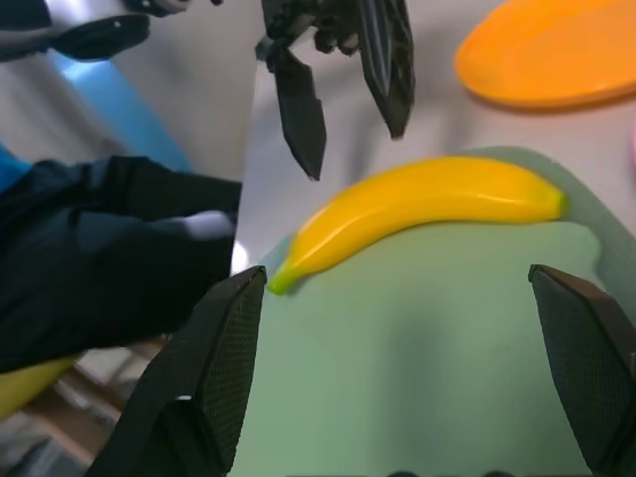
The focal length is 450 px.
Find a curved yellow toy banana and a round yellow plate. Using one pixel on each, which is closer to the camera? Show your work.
Curved yellow toy banana: pixel (457, 186), depth ~ 24.0 cm
Round yellow plate: pixel (575, 41), depth ~ 31.8 cm
Comparison: 24.0 < 31.8
Closer: curved yellow toy banana
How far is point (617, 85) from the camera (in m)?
0.252
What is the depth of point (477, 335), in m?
0.197
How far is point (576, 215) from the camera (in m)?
0.217
